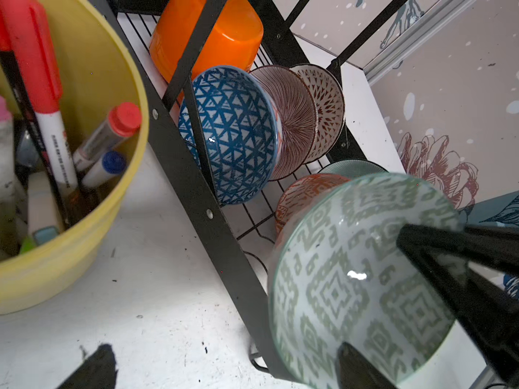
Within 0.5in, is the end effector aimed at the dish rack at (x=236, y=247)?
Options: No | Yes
No
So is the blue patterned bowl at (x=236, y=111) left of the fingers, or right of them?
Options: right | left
right
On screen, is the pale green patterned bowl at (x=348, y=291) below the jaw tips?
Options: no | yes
no
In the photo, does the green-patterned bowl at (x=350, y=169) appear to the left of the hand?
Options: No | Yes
No
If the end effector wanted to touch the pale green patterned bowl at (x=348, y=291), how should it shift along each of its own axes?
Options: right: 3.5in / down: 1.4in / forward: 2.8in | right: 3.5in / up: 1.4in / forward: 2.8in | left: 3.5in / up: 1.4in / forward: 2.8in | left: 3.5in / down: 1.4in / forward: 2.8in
right: 3.5in / down: 1.4in / forward: 2.8in
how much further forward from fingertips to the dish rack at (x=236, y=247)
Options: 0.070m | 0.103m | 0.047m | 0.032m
0.103m
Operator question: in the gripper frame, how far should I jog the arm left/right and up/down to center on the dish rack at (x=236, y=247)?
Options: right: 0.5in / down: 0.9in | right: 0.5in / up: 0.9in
right: 0.5in / down: 0.9in
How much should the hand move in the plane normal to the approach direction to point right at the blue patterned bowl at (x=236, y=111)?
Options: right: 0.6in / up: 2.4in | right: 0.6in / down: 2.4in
right: 0.6in / up: 2.4in
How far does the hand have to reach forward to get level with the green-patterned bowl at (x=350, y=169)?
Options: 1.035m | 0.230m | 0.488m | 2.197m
0.230m
